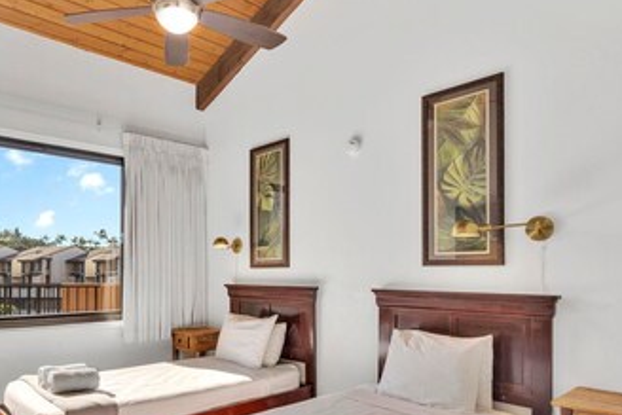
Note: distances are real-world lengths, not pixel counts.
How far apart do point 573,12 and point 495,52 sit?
1.42ft

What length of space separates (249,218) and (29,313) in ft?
7.17

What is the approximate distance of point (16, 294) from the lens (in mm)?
4162

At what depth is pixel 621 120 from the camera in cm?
281

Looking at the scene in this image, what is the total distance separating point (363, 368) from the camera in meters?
3.77

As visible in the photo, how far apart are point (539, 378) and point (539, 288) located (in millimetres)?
504

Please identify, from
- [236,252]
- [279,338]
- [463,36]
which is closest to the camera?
[463,36]

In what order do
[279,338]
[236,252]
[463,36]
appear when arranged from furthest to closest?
[236,252]
[279,338]
[463,36]

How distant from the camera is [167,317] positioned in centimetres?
484

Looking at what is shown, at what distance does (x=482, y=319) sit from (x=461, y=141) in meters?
1.14

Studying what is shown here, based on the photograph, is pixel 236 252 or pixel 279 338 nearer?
pixel 279 338

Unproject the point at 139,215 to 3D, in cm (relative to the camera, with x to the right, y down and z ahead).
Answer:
(-168, 9, 475)

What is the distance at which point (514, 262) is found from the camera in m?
3.09

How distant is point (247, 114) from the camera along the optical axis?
16.6ft

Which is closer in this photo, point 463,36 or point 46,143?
point 463,36

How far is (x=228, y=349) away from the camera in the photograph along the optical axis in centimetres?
415

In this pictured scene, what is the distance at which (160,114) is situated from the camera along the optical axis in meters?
5.15

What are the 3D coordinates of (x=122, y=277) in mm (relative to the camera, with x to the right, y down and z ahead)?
(-1819, 684, 4612)

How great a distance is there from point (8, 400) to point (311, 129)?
3.07 meters

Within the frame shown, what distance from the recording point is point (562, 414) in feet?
7.82

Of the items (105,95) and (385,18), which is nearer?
(385,18)

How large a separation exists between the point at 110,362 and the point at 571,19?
4.37 m

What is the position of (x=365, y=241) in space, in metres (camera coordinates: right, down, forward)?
(0.39, 0.28, 3.88)
